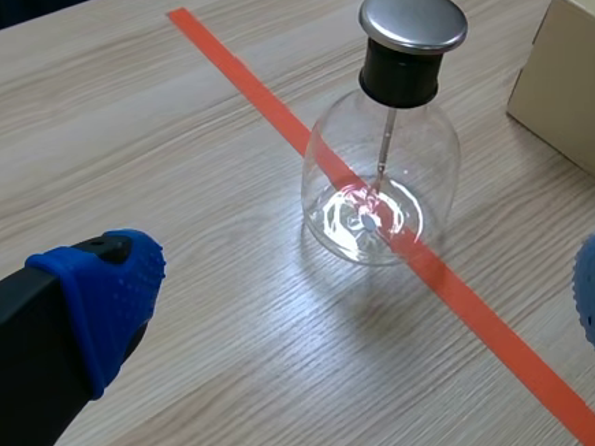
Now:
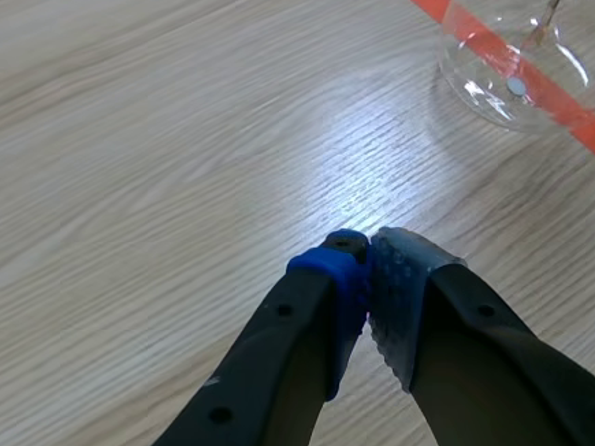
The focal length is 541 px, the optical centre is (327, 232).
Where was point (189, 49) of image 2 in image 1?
[109, 194]
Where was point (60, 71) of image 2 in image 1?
[3, 214]
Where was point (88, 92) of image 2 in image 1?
[24, 232]
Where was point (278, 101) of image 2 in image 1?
[176, 240]
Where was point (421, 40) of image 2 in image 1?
[297, 184]
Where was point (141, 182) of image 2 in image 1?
hidden
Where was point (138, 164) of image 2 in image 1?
hidden
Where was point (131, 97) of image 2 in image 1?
[59, 237]
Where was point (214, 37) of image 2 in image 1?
[130, 183]
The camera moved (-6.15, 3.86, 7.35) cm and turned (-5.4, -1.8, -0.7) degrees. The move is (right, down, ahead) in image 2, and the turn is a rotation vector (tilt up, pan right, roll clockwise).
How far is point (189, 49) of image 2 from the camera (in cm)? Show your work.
In image 1: (109, 194)
Lens distortion: small
Corrected for the turn = (109, 194) rotated by (5.4, 1.8, 0.7) degrees = (127, 140)
Disparity in y = 140 - 49 = 91 px
Pixels from centre = 140 - 232 = -92 px
Depth = (focal length × move down - pixels from centre × move ahead) / disparity = (541 × 3.86 - (-92) × 7.35) / 91 = (2088.26 - (-676.2)) / 91 = 2764.46 / 91 = 30.4 cm
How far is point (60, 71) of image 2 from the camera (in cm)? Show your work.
In image 1: (3, 214)
Lens distortion: small
Corrected for the turn = (3, 214) rotated by (5.4, 1.8, 0.7) degrees = (24, 160)
Disparity in y = 160 - 71 = 89 px
Pixels from centre = 160 - 232 = -72 px
Depth = (focal length × move down - pixels from centre × move ahead) / disparity = (541 × 3.86 - (-72) × 7.35) / 89 = (2088.26 - (-529.2)) / 89 = 2617.46 / 89 = 29.4 cm
